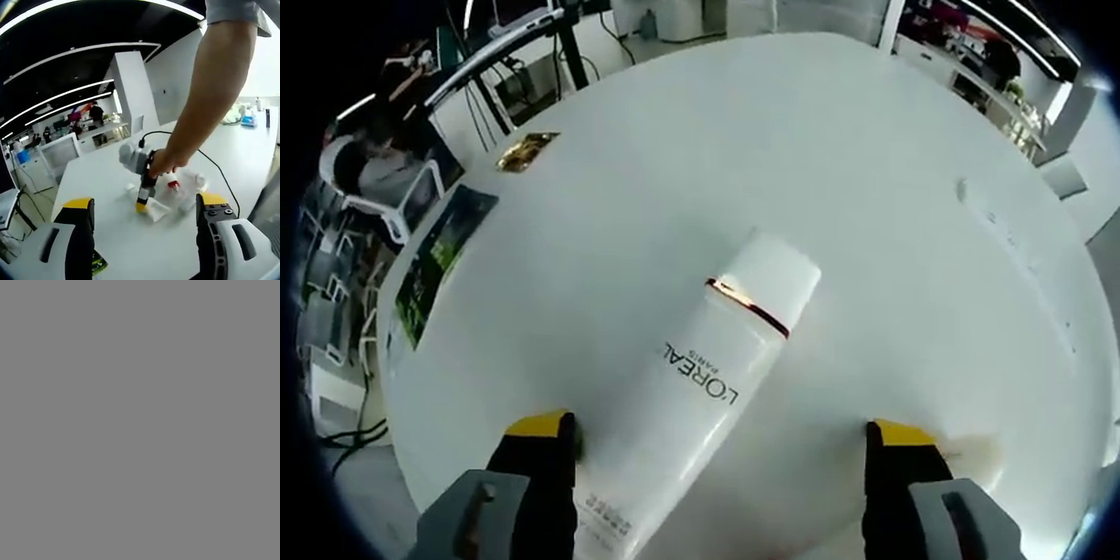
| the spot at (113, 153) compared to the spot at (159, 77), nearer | the spot at (113, 153) |
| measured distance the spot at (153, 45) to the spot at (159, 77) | 3.5 ft |
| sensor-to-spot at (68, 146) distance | 3.6 ft |
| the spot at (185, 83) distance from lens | 9.1 ft |
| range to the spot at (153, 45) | 9.0 ft |
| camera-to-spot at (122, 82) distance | 9.3 ft |
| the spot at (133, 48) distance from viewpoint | 9.1 ft |
